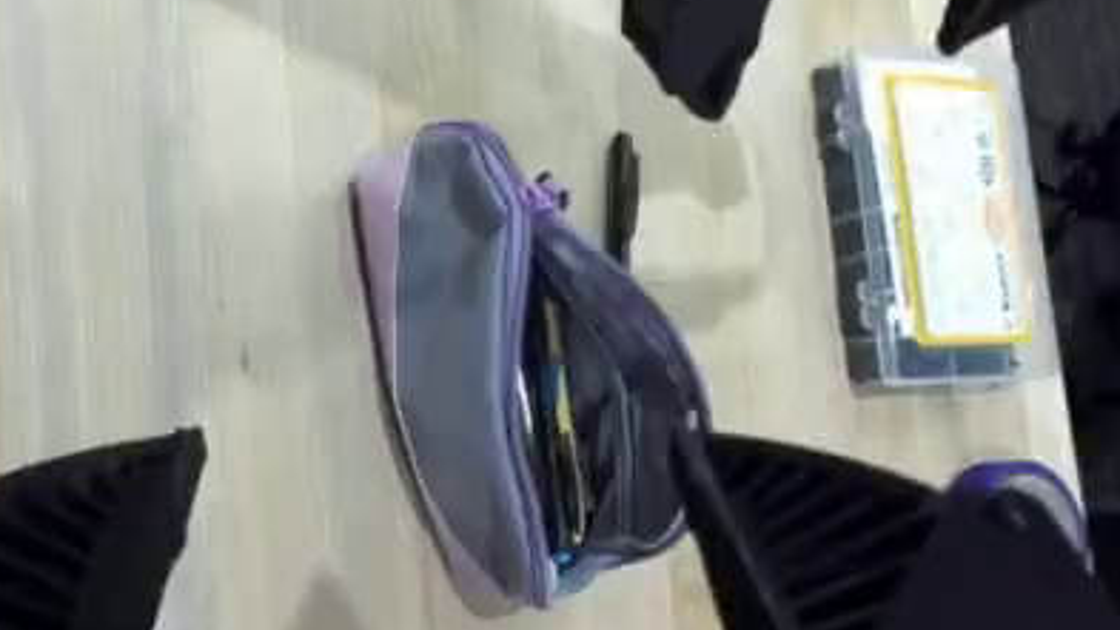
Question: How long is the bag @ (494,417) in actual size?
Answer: 214 mm

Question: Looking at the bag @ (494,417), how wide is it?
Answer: 127 mm

